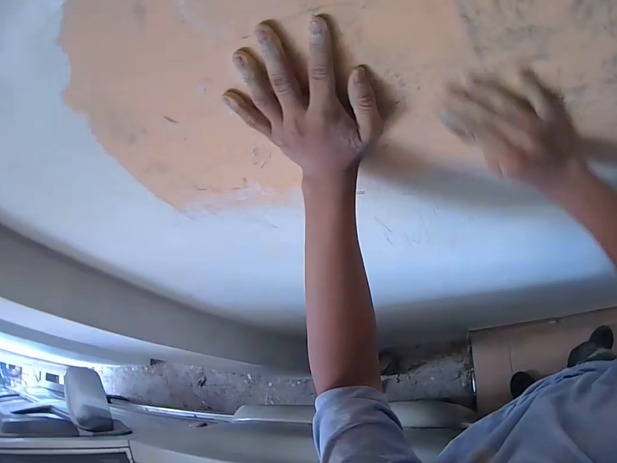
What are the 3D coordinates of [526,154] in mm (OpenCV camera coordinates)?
(194, -76, 283)

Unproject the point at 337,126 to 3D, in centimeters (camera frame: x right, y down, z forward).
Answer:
(2.1, -8.8, 29.7)

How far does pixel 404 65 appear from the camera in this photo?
0.270 metres

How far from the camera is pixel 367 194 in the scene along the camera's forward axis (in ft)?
1.476

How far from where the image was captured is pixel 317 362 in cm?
37.7

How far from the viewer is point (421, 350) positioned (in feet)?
5.480

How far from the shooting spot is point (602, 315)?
1.134m

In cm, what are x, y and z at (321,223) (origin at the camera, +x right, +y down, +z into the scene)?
(1.2, -0.8, 35.6)

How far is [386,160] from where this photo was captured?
0.389 meters

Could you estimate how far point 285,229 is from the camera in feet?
1.717

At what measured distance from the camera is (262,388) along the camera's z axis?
211.3cm

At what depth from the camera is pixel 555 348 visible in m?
1.187
